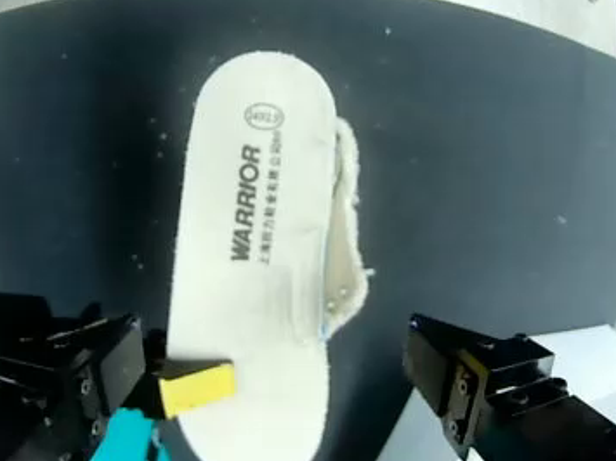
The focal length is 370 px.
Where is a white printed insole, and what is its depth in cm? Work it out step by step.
Pixel: (259, 160)
Endpoints: (175, 267), (322, 272)
Size in the image = sqrt((322 - 175)^2 + (272 - 267)^2) = 147 px
True size ≈ 6.8 cm
Distance from the camera = focal length * true size / size in the image = 370 * 6.8 / 147 = 17.1 cm
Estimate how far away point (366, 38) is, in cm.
28.9
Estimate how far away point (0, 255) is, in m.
0.35
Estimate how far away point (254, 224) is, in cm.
16.4
